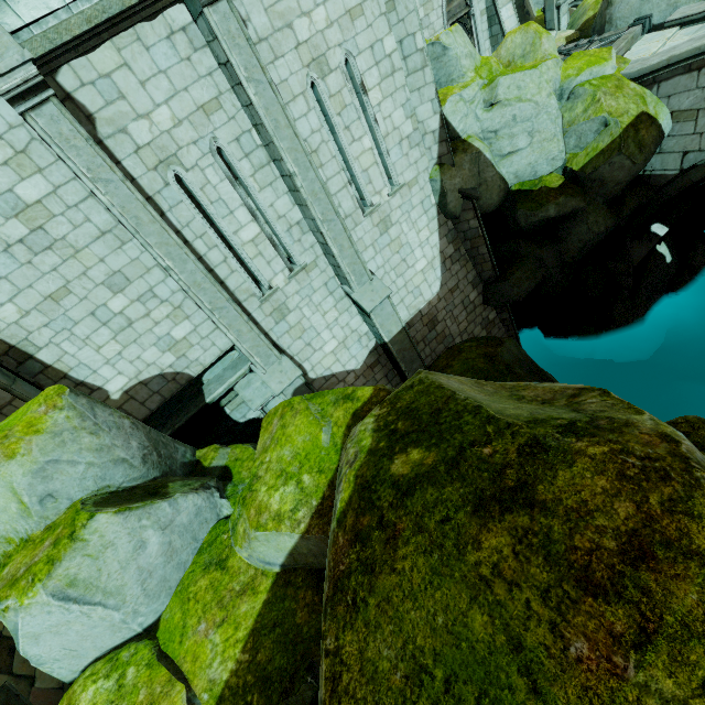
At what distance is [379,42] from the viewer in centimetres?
767

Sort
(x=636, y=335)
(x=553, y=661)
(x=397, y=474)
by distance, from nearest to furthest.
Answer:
(x=553, y=661) < (x=397, y=474) < (x=636, y=335)

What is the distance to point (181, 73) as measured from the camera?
605cm

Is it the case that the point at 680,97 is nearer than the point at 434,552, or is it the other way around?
the point at 434,552

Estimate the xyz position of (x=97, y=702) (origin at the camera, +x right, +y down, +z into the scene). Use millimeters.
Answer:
(-2771, 3800, 3830)

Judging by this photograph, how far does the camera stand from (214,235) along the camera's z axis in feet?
23.9

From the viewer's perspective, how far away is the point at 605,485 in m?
2.05

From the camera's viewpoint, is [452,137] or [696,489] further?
[452,137]

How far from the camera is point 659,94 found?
28.5ft

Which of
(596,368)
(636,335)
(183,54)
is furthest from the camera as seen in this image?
(596,368)

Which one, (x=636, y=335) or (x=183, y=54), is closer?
(x=183, y=54)

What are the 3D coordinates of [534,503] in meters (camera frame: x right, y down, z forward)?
(1.08, 0.90, 2.09)

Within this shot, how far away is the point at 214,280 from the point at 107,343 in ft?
9.99

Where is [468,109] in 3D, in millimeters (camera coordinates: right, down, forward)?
(3117, -6514, 9453)

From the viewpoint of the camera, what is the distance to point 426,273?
424 inches

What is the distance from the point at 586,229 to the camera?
9906mm

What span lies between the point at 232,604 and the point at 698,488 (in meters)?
4.79

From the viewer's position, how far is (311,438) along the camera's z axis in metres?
4.73

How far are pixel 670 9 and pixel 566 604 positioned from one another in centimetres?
1679

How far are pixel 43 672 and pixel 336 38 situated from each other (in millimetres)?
11381

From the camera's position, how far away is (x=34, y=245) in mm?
6578

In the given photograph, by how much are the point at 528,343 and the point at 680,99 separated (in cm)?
864

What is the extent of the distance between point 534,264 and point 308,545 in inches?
419
